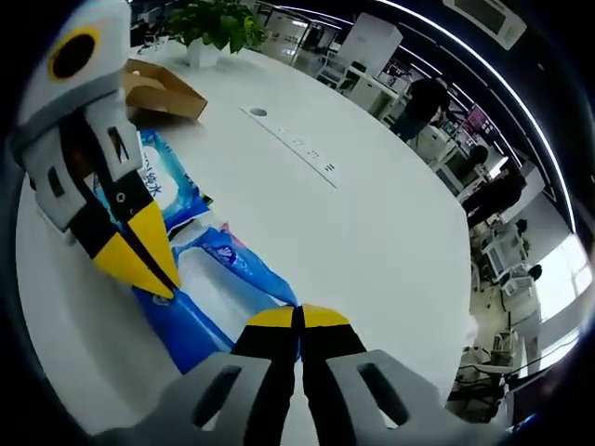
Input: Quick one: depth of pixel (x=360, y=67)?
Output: It's roughly 365.6 cm from the lens.
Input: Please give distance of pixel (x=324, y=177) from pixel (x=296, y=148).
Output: My estimate is 8.2 cm.
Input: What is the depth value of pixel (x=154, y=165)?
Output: I'd say 17.9 cm.
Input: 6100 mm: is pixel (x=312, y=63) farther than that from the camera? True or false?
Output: false
